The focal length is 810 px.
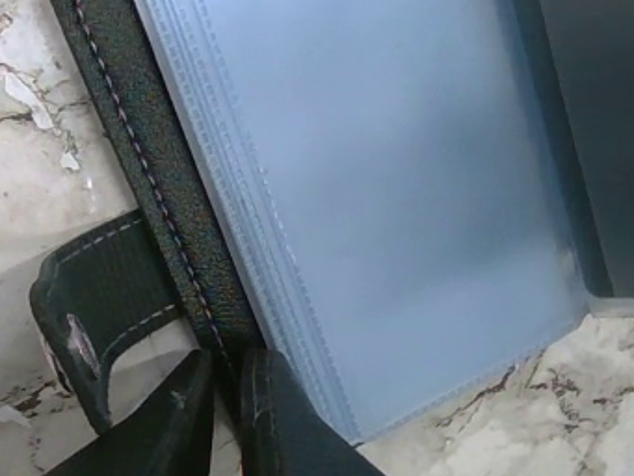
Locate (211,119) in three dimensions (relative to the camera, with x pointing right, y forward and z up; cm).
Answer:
(-1.8, 13.4, 1.9)

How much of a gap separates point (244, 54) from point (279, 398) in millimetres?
57

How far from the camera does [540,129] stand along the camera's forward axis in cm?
16.0

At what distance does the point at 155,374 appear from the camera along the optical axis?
0.480 feet

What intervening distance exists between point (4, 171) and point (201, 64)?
37mm

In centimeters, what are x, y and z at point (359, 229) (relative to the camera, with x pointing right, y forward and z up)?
(0.7, 14.7, 0.1)

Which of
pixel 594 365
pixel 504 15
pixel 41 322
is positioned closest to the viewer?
pixel 41 322

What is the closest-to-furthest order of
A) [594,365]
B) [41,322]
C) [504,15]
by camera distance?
[41,322] < [504,15] < [594,365]

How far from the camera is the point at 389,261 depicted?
0.151 meters

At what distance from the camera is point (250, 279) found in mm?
141

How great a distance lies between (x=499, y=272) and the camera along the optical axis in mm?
162

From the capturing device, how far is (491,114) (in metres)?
0.155

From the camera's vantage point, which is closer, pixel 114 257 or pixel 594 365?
pixel 114 257

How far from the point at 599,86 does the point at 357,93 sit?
45mm

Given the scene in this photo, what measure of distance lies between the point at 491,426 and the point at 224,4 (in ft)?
0.356

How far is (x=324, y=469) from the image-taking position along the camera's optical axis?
0.088 metres

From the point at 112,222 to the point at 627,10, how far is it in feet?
0.310

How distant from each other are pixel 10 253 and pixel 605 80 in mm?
109

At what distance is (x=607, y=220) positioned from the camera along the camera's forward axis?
0.530 feet

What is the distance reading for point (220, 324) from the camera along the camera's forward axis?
142mm

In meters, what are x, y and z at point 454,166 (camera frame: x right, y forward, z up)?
(0.025, 0.153, 0.013)
